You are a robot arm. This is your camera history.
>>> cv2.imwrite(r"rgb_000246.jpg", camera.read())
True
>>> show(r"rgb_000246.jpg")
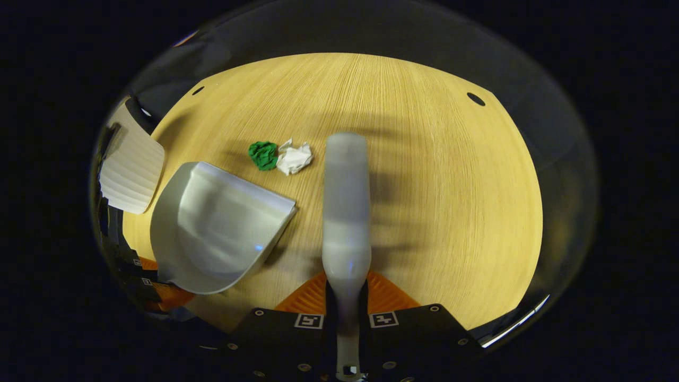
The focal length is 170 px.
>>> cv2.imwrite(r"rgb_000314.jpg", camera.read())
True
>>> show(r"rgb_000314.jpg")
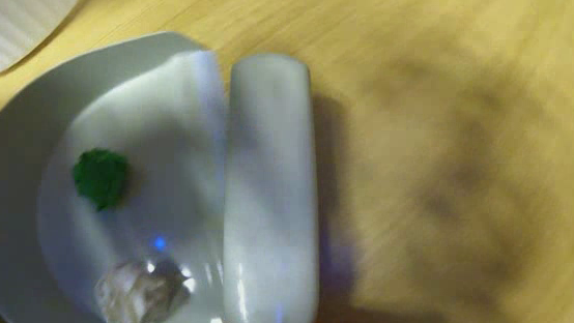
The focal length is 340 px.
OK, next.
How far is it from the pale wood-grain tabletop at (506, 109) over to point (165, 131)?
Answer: The distance is about 20.5 cm.
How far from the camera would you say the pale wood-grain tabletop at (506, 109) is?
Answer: 17.2 cm, roughly.
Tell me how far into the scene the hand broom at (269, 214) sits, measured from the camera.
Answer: It's roughly 11.0 cm from the lens.
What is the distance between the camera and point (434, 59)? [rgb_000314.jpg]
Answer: Depth: 18.6 cm.
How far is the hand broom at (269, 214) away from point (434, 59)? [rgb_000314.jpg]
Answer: approx 15.6 cm
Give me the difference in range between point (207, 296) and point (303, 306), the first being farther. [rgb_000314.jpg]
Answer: The gap is 4.5 cm.
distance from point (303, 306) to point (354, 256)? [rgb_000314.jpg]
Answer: Best guess: 5.9 cm.
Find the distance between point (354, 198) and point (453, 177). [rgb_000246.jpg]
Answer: It comes to 14.4 cm.
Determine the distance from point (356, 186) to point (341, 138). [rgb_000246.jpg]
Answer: roughly 4.9 cm
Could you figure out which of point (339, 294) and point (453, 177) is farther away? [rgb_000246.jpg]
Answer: Point (453, 177) is deeper.
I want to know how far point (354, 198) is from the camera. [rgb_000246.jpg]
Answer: That's 12.0 cm.
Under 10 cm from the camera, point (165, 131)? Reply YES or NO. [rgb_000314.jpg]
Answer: NO
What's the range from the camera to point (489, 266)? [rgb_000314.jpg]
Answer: Its depth is about 14.5 cm.
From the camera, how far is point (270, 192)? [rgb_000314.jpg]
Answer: It's about 11.2 cm away.
